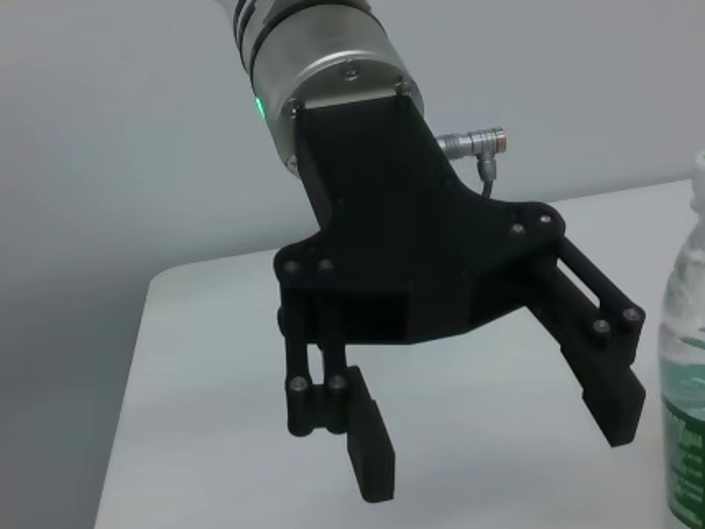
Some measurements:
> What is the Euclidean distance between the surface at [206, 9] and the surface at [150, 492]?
Around 39.1 cm.
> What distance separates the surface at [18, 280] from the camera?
Around 83.4 cm.
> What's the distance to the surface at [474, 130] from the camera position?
Around 82.0 cm.
